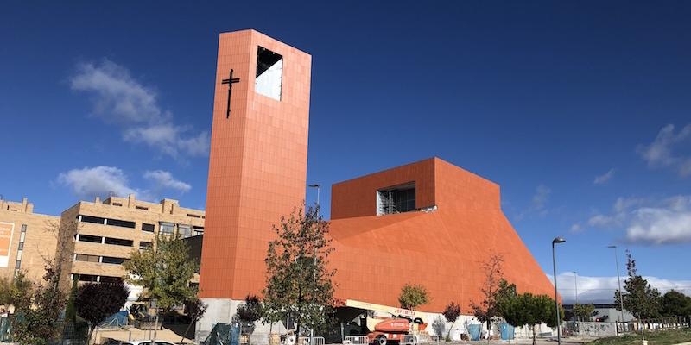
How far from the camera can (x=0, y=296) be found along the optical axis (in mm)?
65562

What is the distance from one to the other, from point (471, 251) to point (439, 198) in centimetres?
821

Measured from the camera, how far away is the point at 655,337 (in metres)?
43.6

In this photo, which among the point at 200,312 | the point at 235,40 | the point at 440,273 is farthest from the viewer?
the point at 440,273

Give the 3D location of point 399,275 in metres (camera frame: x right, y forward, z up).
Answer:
(5.83, 60.97, -11.14)

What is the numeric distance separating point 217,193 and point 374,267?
1829 centimetres

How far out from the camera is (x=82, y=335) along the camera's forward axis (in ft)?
112

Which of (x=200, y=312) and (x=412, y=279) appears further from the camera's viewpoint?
(x=412, y=279)

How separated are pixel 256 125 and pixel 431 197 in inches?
1298

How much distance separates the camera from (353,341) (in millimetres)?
42156

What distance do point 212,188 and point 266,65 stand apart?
14.2 metres

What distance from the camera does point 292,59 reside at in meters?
56.2

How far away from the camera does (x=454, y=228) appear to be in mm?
76188

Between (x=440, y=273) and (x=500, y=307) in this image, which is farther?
(x=440, y=273)

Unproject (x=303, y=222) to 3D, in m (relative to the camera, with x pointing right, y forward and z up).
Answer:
(-2.29, 30.91, -2.72)

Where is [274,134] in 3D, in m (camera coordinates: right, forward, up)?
(-6.69, 53.00, 3.53)

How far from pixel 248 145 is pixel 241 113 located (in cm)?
309

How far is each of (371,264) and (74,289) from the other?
1192 inches

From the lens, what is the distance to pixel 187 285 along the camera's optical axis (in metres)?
40.7

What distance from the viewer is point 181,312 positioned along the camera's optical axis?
6188 centimetres

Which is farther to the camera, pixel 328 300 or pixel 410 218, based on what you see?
pixel 410 218

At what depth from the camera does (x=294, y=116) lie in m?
55.0

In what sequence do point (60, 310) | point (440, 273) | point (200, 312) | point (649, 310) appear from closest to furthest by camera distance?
point (60, 310)
point (200, 312)
point (440, 273)
point (649, 310)
